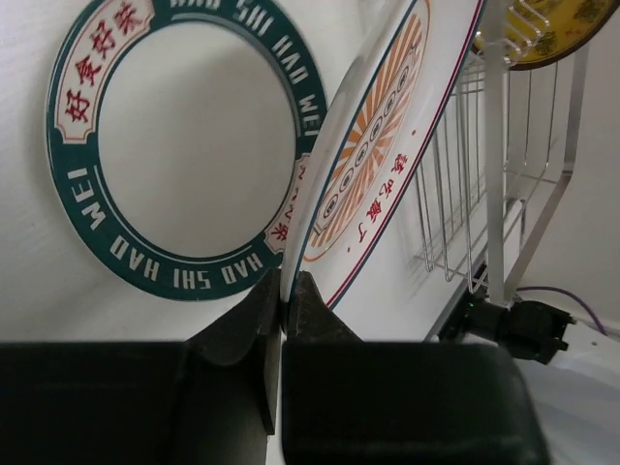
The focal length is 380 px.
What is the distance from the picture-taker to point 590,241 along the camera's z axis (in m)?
0.757

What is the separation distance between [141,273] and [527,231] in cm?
86.6

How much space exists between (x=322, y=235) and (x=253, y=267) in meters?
0.094

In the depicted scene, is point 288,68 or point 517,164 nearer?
point 288,68

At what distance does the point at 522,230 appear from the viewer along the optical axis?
0.843 metres

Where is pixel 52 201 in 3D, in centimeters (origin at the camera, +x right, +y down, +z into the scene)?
(-11.9, -1.7, 17.9)

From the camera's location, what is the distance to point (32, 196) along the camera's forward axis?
0.172 meters

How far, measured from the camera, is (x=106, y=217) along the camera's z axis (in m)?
0.181

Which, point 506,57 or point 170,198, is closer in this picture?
point 170,198

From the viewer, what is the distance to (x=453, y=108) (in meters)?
0.468

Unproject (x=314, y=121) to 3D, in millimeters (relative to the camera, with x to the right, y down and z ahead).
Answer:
(8, -81, 268)

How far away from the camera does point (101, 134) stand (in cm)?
17.5

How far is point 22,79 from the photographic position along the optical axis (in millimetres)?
161

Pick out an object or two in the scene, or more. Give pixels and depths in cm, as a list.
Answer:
- lettered-rim plate (184, 145): 20.6 cm
- orange sunburst plate (387, 165): 20.1 cm

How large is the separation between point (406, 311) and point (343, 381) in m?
0.490

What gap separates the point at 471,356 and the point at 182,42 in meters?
0.207

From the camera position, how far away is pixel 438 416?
30mm

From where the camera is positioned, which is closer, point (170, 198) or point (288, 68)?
point (170, 198)
